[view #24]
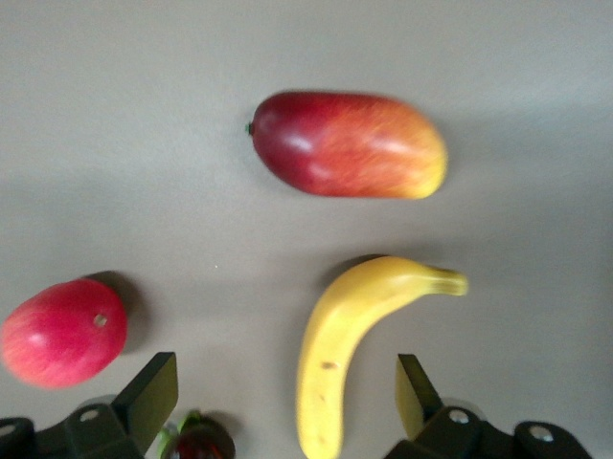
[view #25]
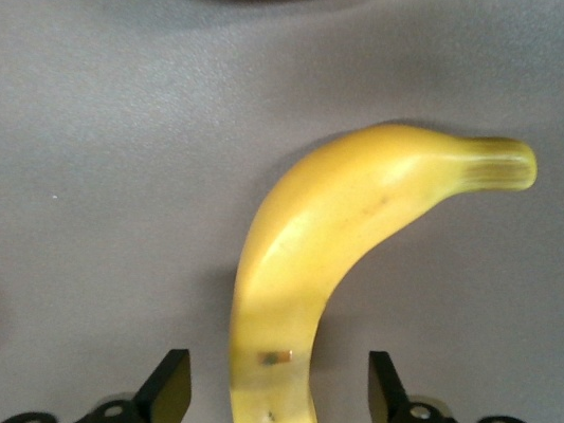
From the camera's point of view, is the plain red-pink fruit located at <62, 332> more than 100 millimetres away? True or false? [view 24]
true

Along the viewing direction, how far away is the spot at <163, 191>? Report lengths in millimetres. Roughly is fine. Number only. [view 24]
283

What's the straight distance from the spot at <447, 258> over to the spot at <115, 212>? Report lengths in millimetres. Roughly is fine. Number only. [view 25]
140

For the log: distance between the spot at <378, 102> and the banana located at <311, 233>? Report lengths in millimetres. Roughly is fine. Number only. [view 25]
58

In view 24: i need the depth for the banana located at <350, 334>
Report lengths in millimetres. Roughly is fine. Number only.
255

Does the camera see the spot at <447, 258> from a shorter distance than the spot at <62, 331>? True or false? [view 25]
true

